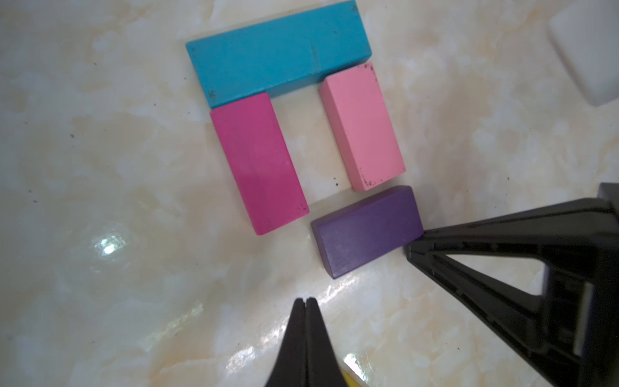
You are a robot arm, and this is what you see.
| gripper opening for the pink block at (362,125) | 0.032m. |
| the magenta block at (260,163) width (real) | 0.028m. |
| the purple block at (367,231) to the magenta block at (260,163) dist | 0.066m. |
